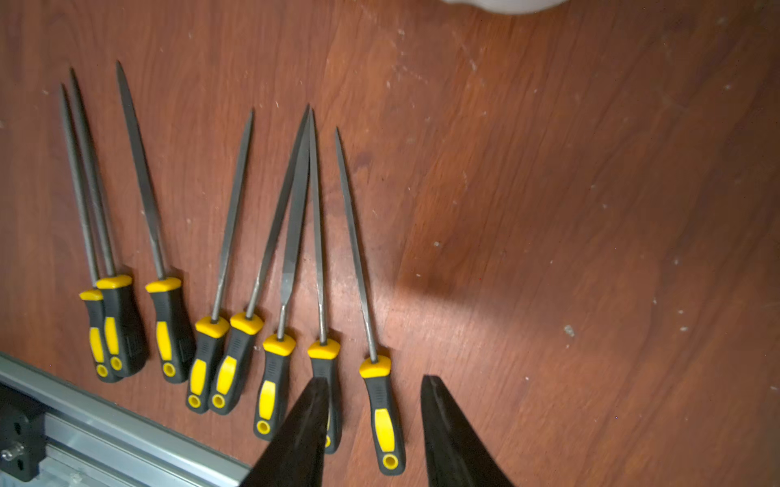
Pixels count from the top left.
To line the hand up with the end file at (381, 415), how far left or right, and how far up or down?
Left by 0 mm, then down by 57 mm
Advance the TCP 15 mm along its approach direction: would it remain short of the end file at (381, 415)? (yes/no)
Yes
